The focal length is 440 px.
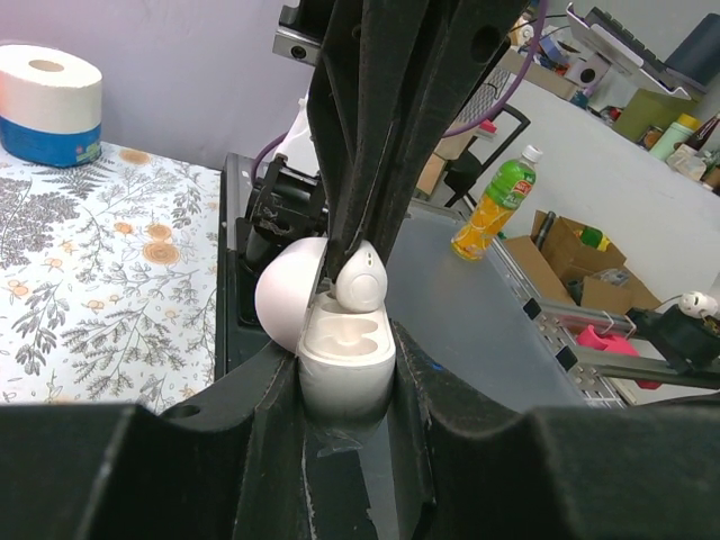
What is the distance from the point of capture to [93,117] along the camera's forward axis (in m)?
0.550

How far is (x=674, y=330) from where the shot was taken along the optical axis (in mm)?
794

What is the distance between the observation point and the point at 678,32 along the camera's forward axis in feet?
7.186

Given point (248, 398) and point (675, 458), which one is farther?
point (248, 398)

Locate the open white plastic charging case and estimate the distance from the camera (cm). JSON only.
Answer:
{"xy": [347, 361], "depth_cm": 9.8}

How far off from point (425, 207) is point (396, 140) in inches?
31.80

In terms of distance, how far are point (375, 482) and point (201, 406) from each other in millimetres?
360

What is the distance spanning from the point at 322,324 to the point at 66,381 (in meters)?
0.333

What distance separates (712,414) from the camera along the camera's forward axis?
0.117 ft

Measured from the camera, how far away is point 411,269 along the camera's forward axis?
27.88 inches

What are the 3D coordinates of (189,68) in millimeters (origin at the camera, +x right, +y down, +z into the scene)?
(-237, -302, 640)

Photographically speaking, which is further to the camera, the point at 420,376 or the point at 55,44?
the point at 55,44

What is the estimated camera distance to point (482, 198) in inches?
30.11

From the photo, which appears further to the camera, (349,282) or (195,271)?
(195,271)

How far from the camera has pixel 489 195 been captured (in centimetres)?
74.7

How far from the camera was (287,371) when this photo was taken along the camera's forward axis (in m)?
0.095

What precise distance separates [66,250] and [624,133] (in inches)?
102.88

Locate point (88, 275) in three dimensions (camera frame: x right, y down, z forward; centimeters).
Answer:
(-26.5, 0.1, 44.1)
